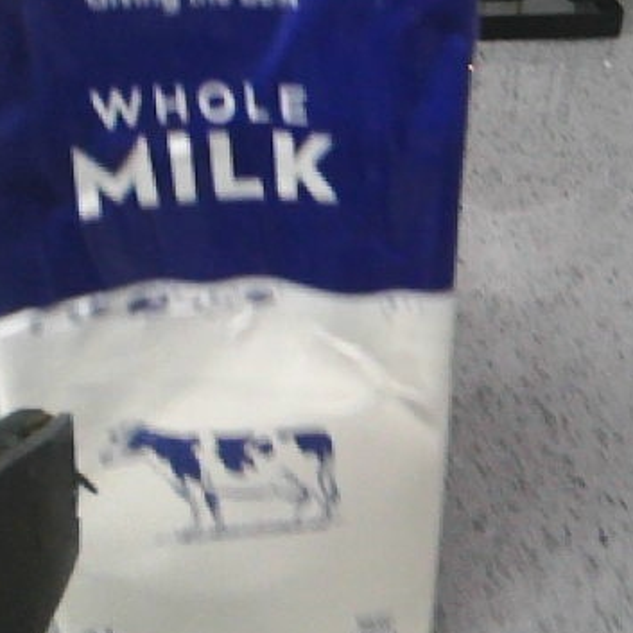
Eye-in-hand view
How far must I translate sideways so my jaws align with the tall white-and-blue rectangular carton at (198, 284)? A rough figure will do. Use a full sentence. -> To line the gripper up with the tall white-and-blue rectangular carton at (198, 284), it needs to move 27 mm to the left.
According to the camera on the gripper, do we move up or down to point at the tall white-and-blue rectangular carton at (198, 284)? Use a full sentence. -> Pointing the TCP at the tall white-and-blue rectangular carton at (198, 284) means moving it in the image up.
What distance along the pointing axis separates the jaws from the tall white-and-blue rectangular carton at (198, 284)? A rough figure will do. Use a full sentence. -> To be level with the tall white-and-blue rectangular carton at (198, 284), the gripper must still advance 26 mm.
